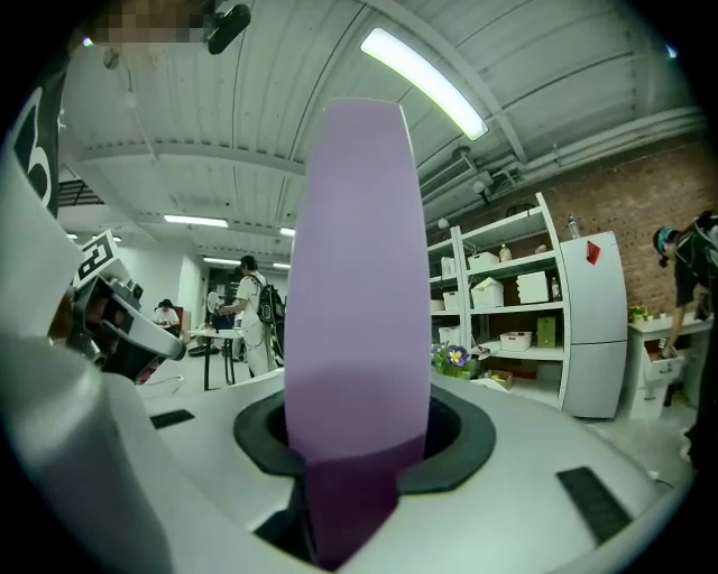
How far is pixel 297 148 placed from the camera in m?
1.727

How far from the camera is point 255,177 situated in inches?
82.26

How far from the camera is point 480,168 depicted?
5.578ft

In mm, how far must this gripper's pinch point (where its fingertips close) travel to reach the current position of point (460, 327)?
2044

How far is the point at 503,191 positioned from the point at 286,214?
3.797 meters

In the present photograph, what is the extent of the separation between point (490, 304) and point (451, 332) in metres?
0.543

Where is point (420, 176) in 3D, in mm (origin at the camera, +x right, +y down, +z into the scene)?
(886, -1611, 2203)

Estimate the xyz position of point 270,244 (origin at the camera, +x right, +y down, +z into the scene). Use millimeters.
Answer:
(-2648, -1173, 4607)

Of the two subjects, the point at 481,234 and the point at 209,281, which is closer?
the point at 481,234

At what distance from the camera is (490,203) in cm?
204.6

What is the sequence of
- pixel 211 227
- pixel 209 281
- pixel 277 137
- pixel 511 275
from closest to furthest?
pixel 277 137 → pixel 511 275 → pixel 211 227 → pixel 209 281

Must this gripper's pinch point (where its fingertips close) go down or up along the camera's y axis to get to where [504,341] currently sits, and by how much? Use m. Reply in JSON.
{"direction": "down", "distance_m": 0.511}

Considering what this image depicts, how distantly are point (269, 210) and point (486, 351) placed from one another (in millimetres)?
4053

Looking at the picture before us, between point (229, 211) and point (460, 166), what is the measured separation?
4.096 metres

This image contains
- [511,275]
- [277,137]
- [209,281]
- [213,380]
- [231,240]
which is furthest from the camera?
[209,281]

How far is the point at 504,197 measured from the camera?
1.860 m

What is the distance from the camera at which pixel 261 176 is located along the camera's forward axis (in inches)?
82.31

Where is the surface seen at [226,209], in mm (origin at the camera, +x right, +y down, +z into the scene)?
(-2703, -1521, 2717)

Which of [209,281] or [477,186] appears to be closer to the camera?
[477,186]

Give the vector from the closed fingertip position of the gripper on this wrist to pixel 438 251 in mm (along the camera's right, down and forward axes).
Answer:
(1119, -526, 2182)

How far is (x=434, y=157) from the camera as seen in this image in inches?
70.22

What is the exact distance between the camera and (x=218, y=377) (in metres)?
2.301

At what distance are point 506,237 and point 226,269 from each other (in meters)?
7.344

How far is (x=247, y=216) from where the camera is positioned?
312.4 centimetres

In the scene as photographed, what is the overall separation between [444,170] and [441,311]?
1.819 meters

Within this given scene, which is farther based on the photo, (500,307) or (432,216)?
(432,216)

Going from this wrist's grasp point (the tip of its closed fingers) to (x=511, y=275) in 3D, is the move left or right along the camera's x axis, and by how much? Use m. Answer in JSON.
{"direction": "right", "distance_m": 1.914}
